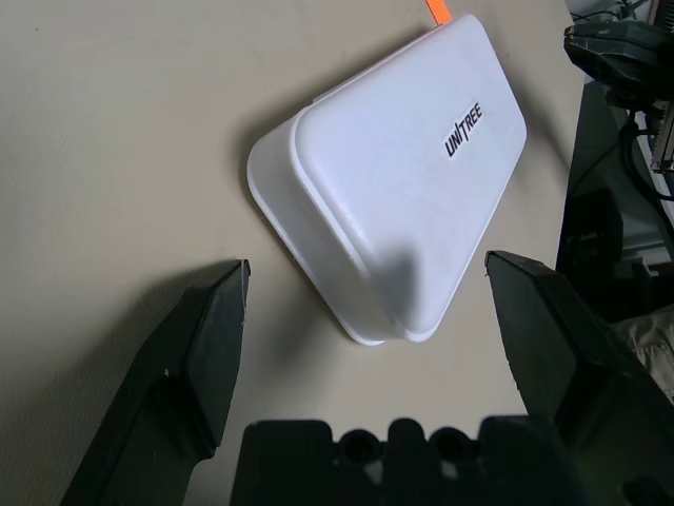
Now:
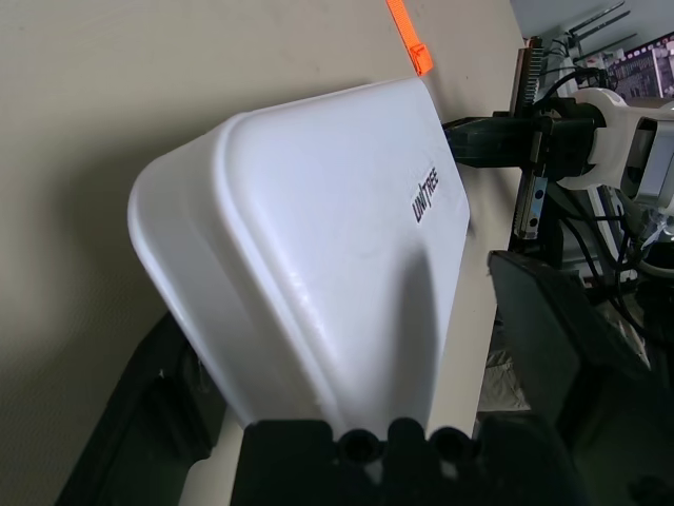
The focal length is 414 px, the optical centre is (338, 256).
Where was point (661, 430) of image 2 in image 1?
on the gripper
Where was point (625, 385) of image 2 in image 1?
on the gripper
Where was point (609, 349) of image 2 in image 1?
on the gripper
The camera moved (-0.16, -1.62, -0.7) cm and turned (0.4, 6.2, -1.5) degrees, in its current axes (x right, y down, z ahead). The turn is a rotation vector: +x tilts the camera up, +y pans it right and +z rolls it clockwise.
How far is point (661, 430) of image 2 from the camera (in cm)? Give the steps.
In image 1: it moves with the camera, so can't triangulate
Depth by eye ≈ 6.1 cm
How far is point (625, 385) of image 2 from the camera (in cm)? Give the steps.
In image 1: it moves with the camera, so can't triangulate
Depth by eye ≈ 6.8 cm
